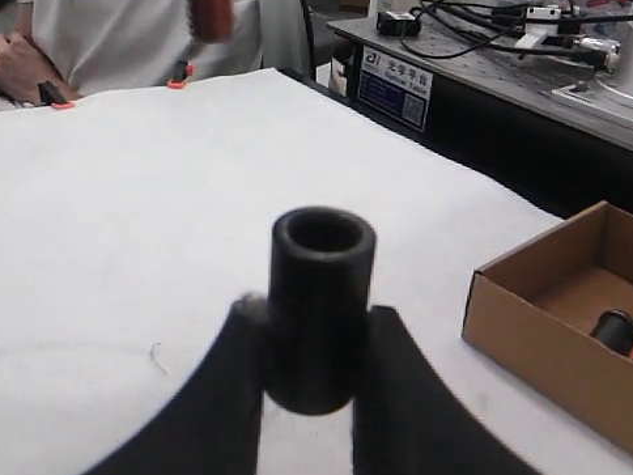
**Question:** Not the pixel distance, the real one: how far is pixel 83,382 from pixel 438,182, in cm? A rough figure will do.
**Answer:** 33

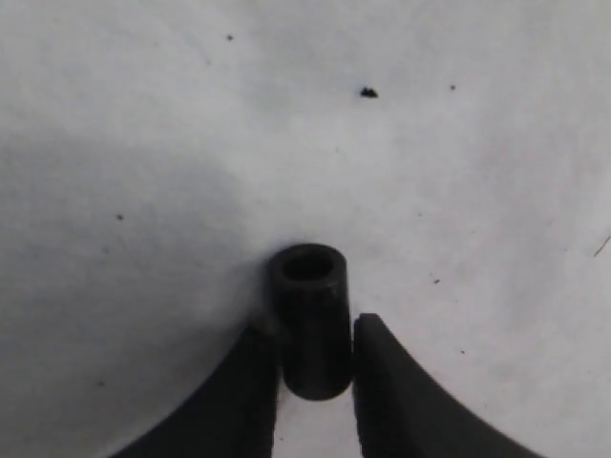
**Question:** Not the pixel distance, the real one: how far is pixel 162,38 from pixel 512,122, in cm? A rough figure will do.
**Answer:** 9

